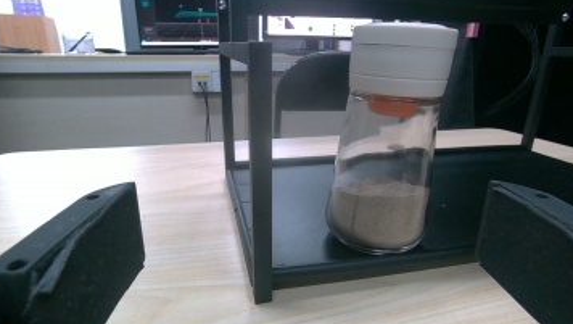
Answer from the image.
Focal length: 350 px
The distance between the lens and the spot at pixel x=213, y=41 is 1.77 meters.
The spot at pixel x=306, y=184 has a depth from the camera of 0.36 meters.
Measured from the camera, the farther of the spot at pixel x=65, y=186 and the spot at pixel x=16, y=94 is the spot at pixel x=16, y=94.
